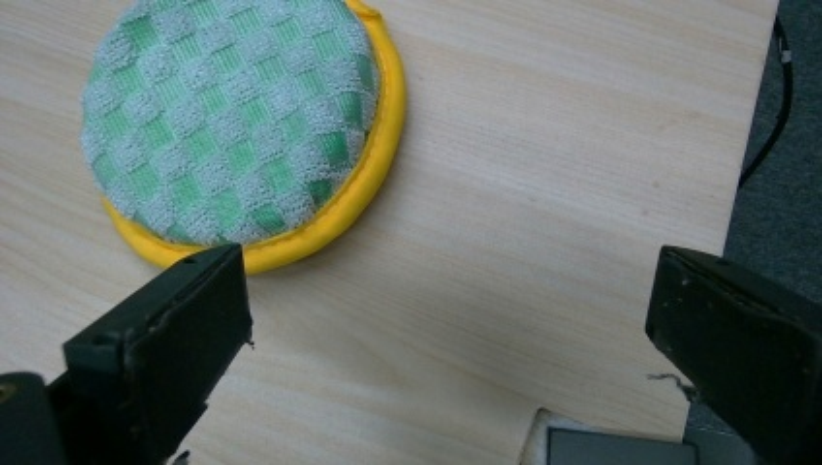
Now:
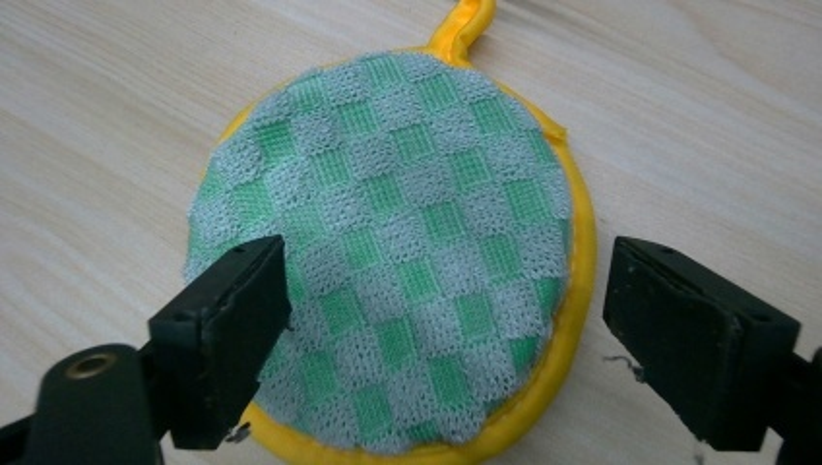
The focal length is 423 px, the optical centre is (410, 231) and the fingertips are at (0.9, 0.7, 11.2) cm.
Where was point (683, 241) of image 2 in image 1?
[481, 82]
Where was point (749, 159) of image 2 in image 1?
[530, 19]
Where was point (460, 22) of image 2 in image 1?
out of view
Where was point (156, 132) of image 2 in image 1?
[63, 71]
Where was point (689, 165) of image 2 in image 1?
[483, 29]
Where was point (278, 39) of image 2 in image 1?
out of view
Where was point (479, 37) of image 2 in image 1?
out of view
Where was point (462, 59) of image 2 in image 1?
out of view
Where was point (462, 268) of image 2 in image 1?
[284, 96]
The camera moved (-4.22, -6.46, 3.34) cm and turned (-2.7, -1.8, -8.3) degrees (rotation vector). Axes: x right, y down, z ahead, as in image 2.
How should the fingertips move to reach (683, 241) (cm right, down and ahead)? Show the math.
Match in image 1: (481, 82)
Lens distortion: small
Without the rotation = (481, 82) rotated by (2.7, 1.8, 8.3) degrees = (519, 71)
Disparity in y = 71 - 241 = -170 px
Pixels from centre = 71 - 231 = -160 px
Depth = (focal length * move down - pixels from centre * move ahead) / disparity = (423 * (-6.46) - (-160) * 3.34) / (-170) = (-2732.58 - (-534.4)) / (-170) = -2198.18 / (-170) = 12.9 cm
Right of the camera = (x - centre x) * depth / focal length = (683 - 410) * 12.9 / 423 = 8.3 cm
Down from the camera = (y - centre y) * depth / focal length = (241 - 231) * 12.9 / 423 = 0.3 cm
Offset = (right, down, depth) - fingertips = (8.3, 0.3, 12.9) - (0.9, 0.7, 11.2) = (7.4, -0.4, 1.7) cm
Between the fingers? no
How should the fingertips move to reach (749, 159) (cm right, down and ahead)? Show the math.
Match in image 1: (530, 19)
Lens distortion: small
Without the rotation = (530, 19) rotated by (2.7, 1.8, 8.3) degrees = (580, 12)
Disparity in x = 580 - 749 = -169 px
Pixels from centre = 580 - 410 = 170 px
Depth = (focal length * move right - pixels from centre * move ahead) / disparity = (423 * (-4.22) - 170 * 3.34) / (-169) = (-1785.06 - 567.8) / (-169) = -2352.86 / (-169) = 13.9 cm
Right of the camera ~ 11.3 cm
Down from the camera ~ -2.4 cm
Offset = (right, down, depth) - fingertips = (11.3, -2.4, 13.9) - (0.9, 0.7, 11.2) = (10.4, -3.1, 2.7) cm
Between the fingers? no
